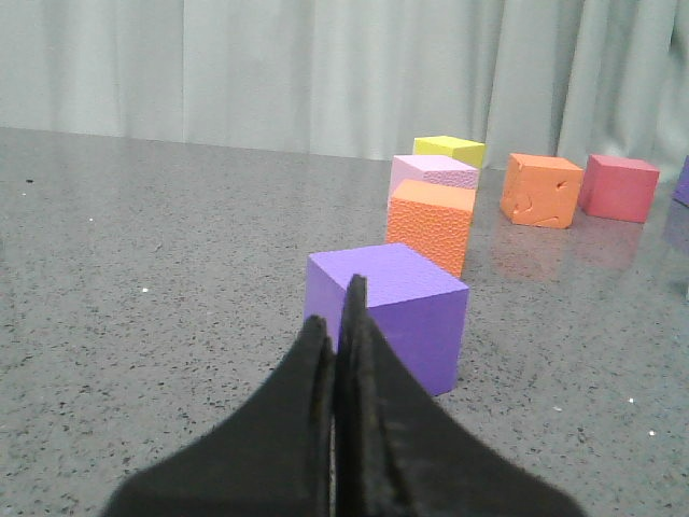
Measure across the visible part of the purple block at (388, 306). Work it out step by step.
Real size ≈ 8.4 cm
Edges: (307, 269), (460, 339)
Size in the image = √((460 - 307)² + (339 - 269)²) = 168 px
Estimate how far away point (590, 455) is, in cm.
24.0
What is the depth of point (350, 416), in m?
0.09
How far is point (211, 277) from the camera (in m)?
0.37
